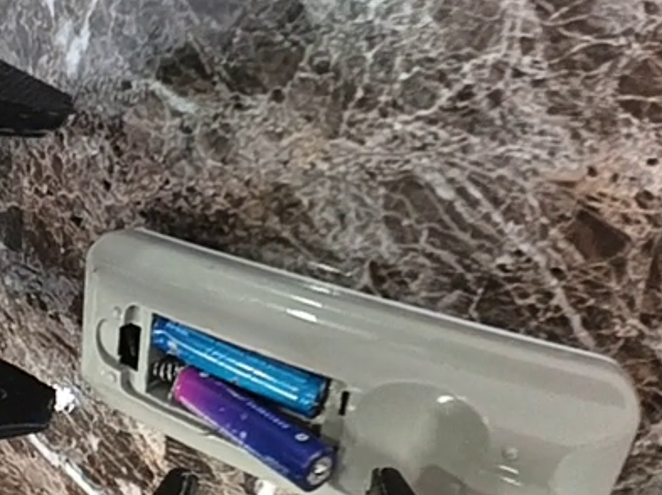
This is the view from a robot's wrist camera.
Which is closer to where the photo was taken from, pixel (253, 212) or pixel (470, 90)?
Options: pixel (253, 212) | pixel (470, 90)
pixel (470, 90)

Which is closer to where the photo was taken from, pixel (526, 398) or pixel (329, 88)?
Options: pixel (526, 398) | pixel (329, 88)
pixel (526, 398)

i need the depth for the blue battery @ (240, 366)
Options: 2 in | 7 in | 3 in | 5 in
5 in

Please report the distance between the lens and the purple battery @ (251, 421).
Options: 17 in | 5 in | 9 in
5 in

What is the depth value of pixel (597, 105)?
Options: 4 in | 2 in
4 in

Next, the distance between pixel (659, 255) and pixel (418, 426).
2 in

